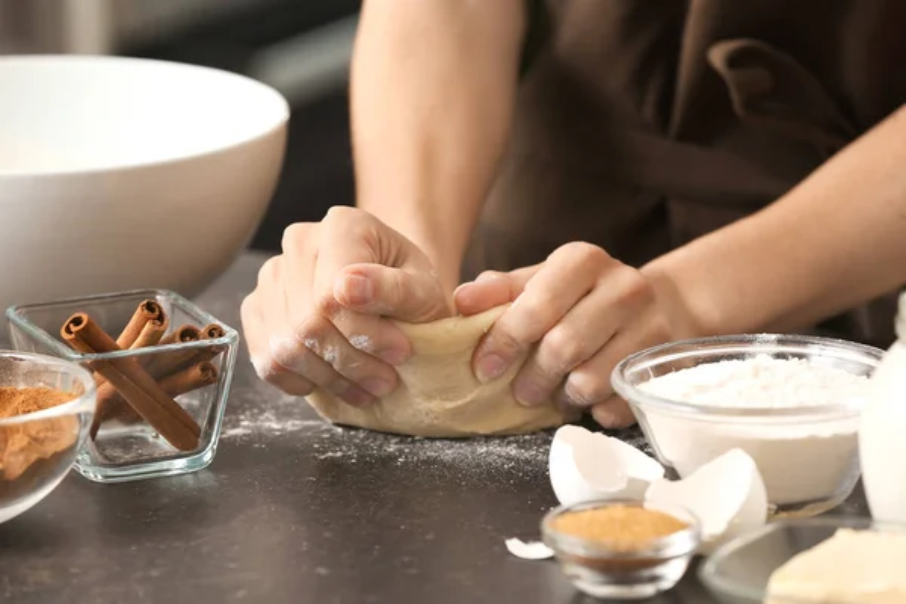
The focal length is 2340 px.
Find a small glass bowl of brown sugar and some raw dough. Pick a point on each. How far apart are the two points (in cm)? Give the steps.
Small glass bowl of brown sugar: at (622, 545), depth ≈ 98.2 cm
Raw dough: at (444, 388), depth ≈ 121.8 cm
Difference across the image ≈ 9.5 cm
Depth difference = 121.8 - 98.2 = 23.6 cm
Straight-line distance = √(difference across the image² + depth difference²) = √(9.5² + 23.6²) = 25.4 cm
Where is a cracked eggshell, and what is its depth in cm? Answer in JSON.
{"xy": [598, 467], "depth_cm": 109.2}
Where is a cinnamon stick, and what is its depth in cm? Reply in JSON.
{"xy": [133, 384], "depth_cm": 116.4}
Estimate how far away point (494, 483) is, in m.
1.144
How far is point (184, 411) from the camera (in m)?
1.182
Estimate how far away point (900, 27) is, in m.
1.369
